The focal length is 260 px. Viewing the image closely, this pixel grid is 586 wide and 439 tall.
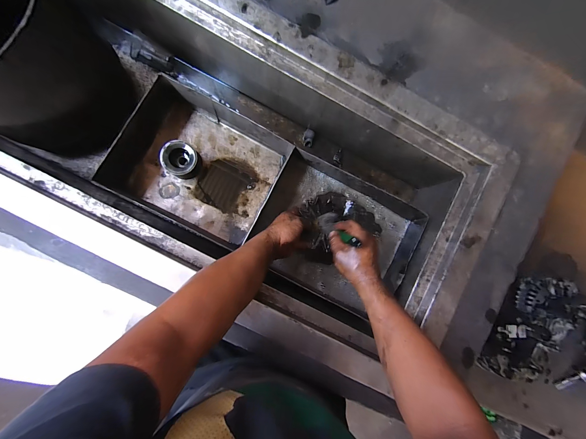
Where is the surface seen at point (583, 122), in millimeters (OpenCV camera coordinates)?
(593, -199, 538)

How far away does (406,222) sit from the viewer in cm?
67.1

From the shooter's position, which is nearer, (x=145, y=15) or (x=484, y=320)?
(x=484, y=320)

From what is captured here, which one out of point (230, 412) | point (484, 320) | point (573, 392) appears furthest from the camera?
point (573, 392)

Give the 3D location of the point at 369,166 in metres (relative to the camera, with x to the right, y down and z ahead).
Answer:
(0.207, -0.145, 0.714)

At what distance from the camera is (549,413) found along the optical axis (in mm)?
640

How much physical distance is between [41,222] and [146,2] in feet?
1.768

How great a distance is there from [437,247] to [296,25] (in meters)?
0.511

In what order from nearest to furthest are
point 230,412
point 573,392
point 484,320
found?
1. point 230,412
2. point 484,320
3. point 573,392

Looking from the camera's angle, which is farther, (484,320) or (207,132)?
(207,132)

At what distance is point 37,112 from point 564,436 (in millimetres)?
1344

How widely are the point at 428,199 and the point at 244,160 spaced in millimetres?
476

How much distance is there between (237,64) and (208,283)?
480 mm

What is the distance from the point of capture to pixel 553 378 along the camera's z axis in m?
0.643

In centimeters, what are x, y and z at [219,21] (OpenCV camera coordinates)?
(-14.2, -38.5, 51.2)

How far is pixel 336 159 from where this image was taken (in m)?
0.698

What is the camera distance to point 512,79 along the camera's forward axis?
20.68 inches

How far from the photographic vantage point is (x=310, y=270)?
648mm

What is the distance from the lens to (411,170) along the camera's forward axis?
2.080 ft

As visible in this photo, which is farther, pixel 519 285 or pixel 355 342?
pixel 519 285

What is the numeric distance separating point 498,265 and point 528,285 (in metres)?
0.195

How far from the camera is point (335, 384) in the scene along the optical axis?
0.478 metres

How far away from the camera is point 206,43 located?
1.842ft
